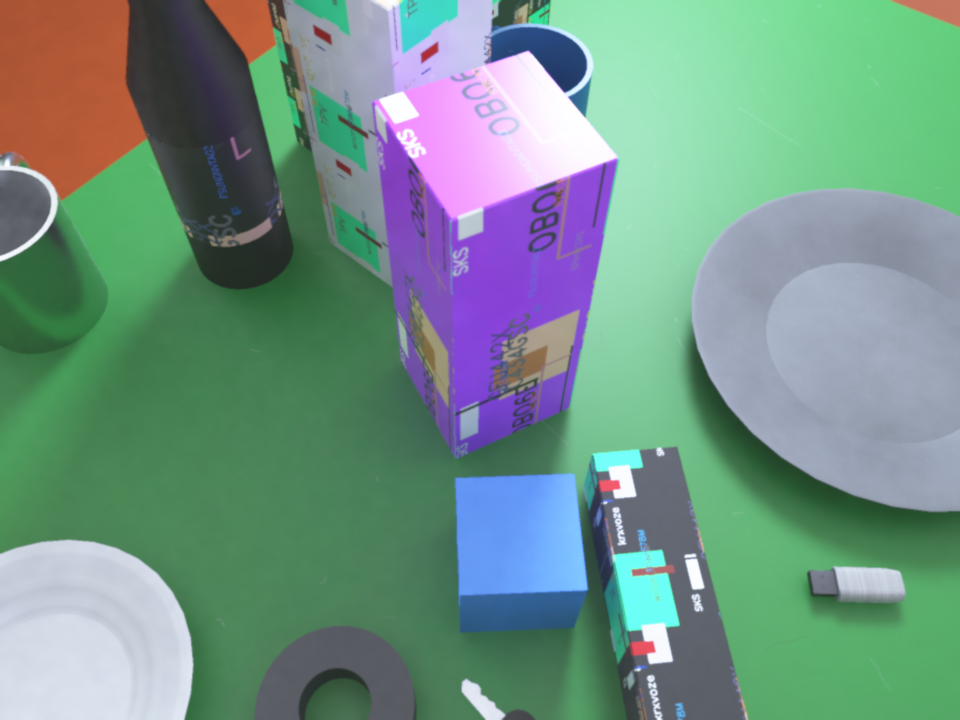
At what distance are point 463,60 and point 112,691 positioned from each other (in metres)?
0.34

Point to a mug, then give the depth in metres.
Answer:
(44, 269), 0.466 metres

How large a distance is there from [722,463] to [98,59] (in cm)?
159.3

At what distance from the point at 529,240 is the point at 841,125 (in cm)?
38.3

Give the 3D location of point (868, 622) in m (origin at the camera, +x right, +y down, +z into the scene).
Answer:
(0.190, 0.128, 0.429)

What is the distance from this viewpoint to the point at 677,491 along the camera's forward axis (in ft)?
1.39

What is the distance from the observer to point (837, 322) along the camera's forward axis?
0.52 meters

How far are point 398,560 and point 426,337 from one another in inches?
4.52

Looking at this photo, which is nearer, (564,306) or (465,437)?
(564,306)

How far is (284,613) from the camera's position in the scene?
428 mm

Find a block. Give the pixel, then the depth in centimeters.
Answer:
[519,553], 38.8 centimeters

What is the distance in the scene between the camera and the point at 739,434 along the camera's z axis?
19.12 inches

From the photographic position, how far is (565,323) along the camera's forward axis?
41.5cm

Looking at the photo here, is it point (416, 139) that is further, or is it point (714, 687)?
point (714, 687)

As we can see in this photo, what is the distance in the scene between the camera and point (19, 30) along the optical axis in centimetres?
170.9

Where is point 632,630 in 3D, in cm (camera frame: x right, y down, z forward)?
(6.7, 11.9, 38.6)

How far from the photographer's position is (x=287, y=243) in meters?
0.54

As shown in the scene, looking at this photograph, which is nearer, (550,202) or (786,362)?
(550,202)

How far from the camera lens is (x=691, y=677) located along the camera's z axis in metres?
0.38
